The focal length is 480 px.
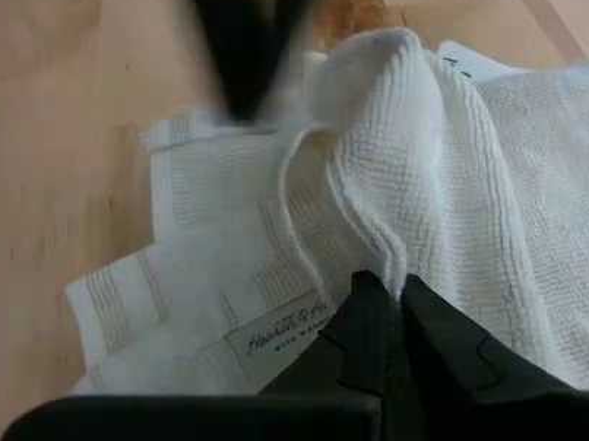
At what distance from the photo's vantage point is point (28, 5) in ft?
0.798

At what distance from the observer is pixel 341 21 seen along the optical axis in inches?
9.22

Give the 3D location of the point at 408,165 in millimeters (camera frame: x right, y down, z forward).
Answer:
(29, -14, 120)

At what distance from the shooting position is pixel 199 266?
0.496 feet

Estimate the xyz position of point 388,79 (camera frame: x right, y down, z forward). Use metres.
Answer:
(0.027, -0.040, 0.132)

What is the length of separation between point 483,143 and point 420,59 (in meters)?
0.033

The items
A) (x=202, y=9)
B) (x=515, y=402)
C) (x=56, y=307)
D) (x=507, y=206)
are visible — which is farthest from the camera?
(x=56, y=307)

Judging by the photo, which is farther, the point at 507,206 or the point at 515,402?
the point at 507,206

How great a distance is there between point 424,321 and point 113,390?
0.319ft

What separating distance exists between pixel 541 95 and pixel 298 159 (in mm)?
97

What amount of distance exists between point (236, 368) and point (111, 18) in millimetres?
186

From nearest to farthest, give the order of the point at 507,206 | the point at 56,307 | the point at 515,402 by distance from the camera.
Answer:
1. the point at 515,402
2. the point at 507,206
3. the point at 56,307

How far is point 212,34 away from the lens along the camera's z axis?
0.094 m

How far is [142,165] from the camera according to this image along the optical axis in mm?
193

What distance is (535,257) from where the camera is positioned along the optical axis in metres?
0.139

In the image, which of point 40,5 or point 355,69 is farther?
point 40,5

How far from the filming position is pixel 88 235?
178 millimetres

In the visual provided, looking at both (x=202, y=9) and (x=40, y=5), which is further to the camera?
(x=40, y=5)

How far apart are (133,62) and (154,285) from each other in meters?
0.118

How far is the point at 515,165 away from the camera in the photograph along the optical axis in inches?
6.12

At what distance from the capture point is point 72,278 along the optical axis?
0.558ft

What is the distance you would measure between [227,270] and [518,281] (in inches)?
3.32

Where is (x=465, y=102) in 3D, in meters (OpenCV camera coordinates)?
(0.055, -0.038, 0.146)
